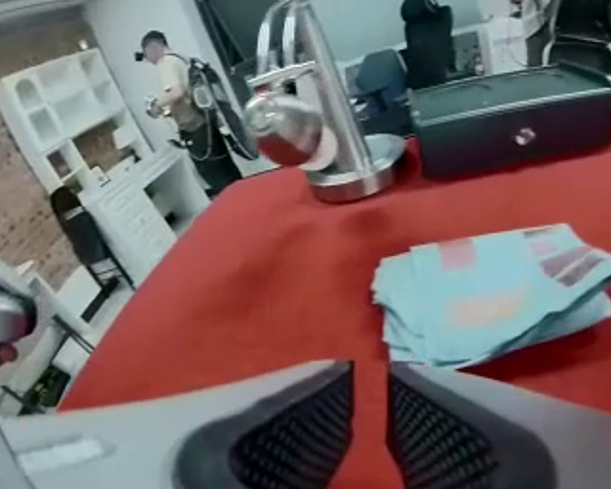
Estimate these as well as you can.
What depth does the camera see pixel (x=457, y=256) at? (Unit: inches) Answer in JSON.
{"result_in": 7.7}
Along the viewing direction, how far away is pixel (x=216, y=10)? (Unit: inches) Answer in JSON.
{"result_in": 88.8}
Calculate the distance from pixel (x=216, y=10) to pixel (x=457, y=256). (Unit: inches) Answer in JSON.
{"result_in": 124.8}
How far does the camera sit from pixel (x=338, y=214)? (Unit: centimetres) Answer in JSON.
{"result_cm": 34.0}
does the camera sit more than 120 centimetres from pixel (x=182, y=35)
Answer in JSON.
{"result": true}
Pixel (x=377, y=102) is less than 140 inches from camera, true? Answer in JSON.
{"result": true}
